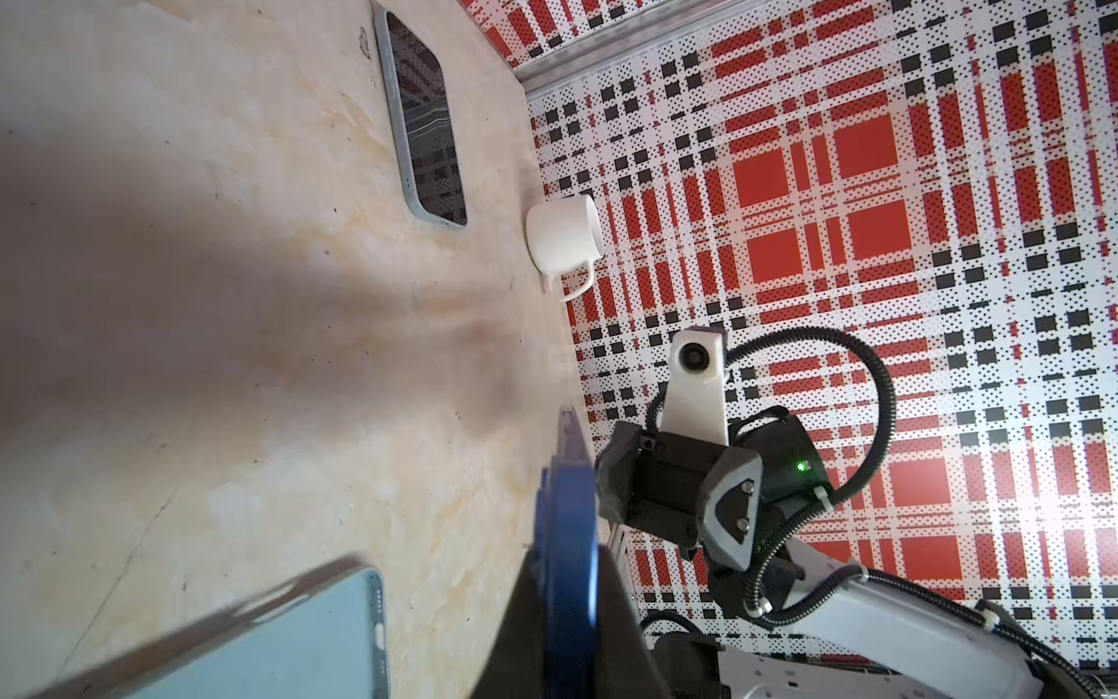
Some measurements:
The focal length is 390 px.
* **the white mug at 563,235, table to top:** 9 centimetres
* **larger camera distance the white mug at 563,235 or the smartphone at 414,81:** the white mug
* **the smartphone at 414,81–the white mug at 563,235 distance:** 23 centimetres
